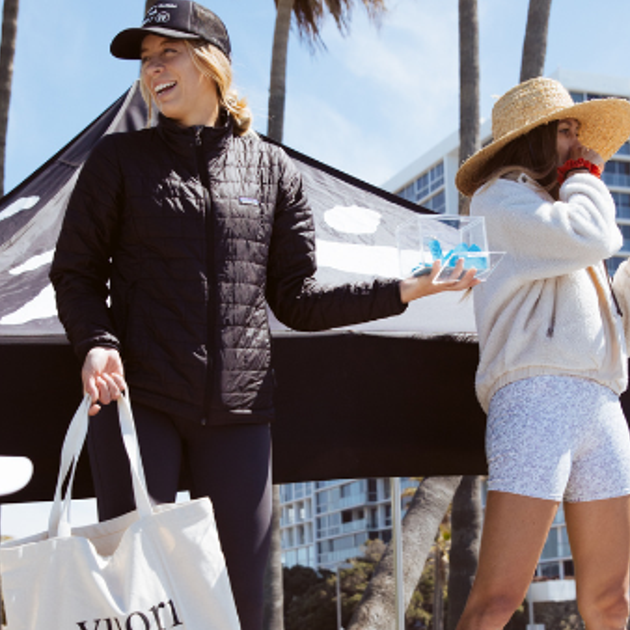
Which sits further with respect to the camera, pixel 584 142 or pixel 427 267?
pixel 584 142

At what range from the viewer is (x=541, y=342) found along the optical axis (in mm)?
3054

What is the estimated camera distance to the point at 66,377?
10.3ft

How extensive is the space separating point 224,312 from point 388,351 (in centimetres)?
83

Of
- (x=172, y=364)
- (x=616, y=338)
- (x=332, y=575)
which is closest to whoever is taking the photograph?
(x=172, y=364)

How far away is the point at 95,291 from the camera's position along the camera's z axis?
2828 mm

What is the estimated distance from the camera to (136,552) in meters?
2.30

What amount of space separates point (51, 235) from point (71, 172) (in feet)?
1.42

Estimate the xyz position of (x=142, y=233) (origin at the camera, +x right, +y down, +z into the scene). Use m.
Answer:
(-0.42, -0.20, 2.79)

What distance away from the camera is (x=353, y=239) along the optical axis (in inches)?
158

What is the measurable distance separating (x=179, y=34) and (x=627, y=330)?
5.07 ft

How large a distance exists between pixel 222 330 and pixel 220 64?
73 centimetres

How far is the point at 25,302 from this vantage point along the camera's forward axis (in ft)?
10.9

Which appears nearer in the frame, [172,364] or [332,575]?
[172,364]

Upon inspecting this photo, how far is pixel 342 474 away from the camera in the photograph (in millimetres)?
3648

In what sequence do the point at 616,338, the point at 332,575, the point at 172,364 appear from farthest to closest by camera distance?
1. the point at 332,575
2. the point at 616,338
3. the point at 172,364

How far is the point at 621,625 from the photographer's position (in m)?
3.15

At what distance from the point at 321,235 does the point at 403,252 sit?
47.2 inches

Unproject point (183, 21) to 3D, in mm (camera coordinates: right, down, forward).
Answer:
(-337, -755, 2903)

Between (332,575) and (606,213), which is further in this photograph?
(332,575)

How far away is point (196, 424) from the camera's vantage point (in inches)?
108

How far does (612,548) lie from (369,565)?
6999 cm

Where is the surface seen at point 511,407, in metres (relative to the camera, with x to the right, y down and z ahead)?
(0.54, 0.25, 3.05)
